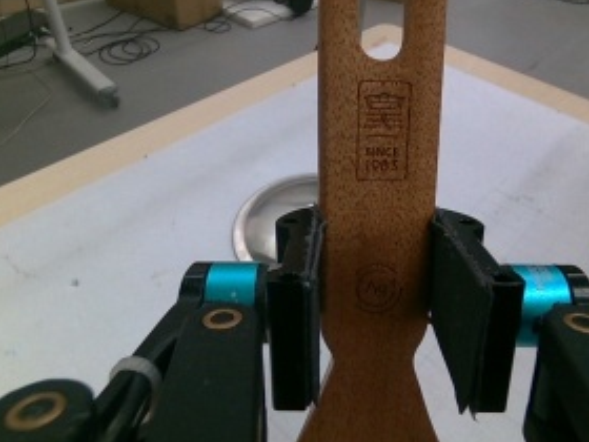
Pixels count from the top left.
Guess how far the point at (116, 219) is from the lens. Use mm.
384
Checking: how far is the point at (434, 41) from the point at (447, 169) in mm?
384
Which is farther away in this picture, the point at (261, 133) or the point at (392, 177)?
point at (261, 133)
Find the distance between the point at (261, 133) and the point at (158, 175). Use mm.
116
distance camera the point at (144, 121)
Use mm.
1660
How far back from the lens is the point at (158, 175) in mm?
425
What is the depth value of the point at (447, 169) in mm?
442
